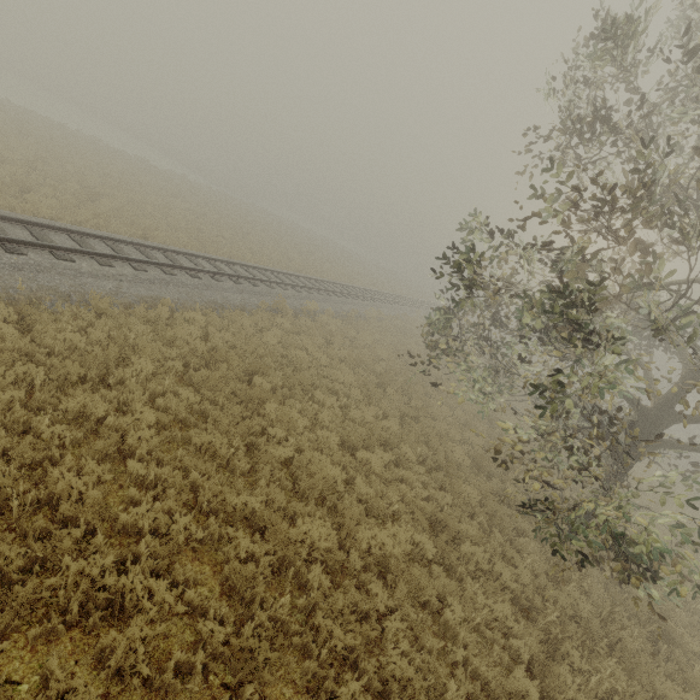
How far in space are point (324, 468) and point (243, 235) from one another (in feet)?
74.9

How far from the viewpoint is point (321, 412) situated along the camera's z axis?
10773 millimetres

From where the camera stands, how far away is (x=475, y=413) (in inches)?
660

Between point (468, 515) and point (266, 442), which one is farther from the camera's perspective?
point (468, 515)

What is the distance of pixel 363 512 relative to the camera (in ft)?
25.8

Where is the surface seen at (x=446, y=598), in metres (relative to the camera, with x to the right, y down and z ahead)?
(1.75, 4.54, 7.15)

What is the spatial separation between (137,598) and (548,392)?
983 cm

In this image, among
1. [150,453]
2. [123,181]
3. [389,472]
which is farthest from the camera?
[123,181]

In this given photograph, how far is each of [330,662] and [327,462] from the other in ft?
11.7

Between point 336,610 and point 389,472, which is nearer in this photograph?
point 336,610

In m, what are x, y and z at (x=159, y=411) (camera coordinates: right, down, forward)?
(-3.52, 1.14, 7.01)

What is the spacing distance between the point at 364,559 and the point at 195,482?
325 cm

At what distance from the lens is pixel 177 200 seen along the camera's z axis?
2617cm

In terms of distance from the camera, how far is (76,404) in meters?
6.34

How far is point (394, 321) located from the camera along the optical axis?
26683mm

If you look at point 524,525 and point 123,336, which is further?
point 524,525

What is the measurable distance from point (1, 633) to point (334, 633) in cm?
363

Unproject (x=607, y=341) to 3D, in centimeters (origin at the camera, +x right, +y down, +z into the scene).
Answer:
(382, -12, 587)

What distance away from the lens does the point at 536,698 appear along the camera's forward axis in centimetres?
582

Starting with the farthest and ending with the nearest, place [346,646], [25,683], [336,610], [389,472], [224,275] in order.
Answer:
1. [224,275]
2. [389,472]
3. [336,610]
4. [346,646]
5. [25,683]

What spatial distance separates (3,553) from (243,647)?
2.98 m

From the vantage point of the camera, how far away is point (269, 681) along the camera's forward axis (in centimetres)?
461

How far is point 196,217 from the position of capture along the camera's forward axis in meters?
25.6
